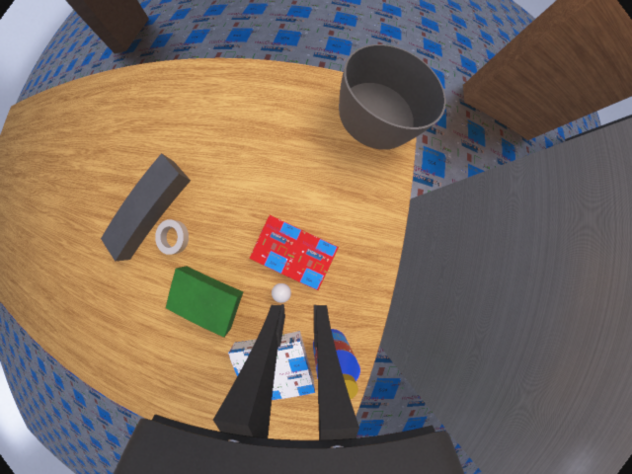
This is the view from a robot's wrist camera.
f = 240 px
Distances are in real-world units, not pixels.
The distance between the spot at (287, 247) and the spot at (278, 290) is 6.0 centimetres.
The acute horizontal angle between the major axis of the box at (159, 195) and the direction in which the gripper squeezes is 46°.
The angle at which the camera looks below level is 86°.
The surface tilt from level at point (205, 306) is 0°.
